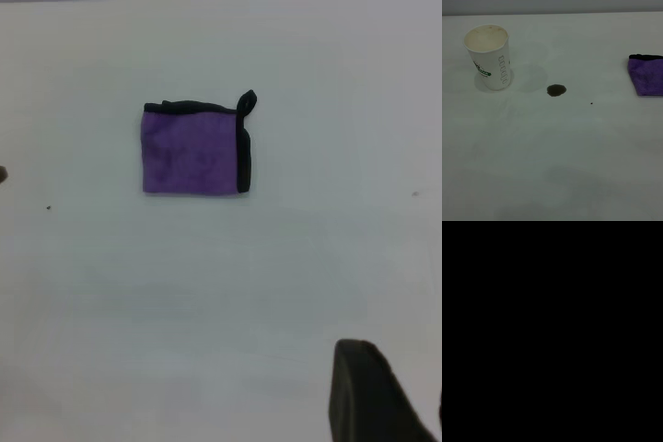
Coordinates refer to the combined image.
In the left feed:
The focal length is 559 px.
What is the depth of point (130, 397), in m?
0.476
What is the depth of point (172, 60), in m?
0.679
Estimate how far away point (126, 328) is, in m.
0.507
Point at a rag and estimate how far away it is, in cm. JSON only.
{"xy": [193, 149], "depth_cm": 60.4}
